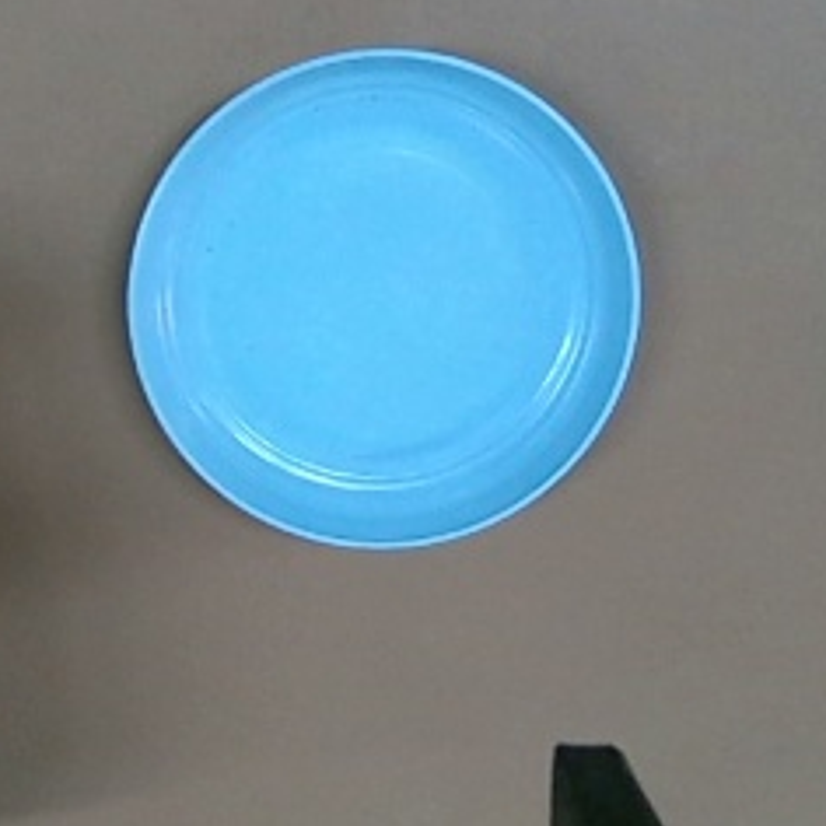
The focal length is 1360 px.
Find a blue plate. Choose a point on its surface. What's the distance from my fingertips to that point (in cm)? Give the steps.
Where the fingertips would meet: at (160, 780), depth ≈ 16.4 cm
Blue plate: at (386, 253), depth ≈ 54.2 cm
Forward = object depth - fingertip depth = 54.2 - 16.4 = 37.8 cm
Right of the fingertips ≈ 6.7 cm
Down from the fingertips ≈ -6.8 cm
Distance = sqrt(forward^2 + right^2 + down^2) = sqrt(37.8^2 + 6.7^2 + (-6.8)^2) = 39.0 cm
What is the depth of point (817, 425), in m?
0.559
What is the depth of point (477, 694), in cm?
58.2
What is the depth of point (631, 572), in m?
0.572
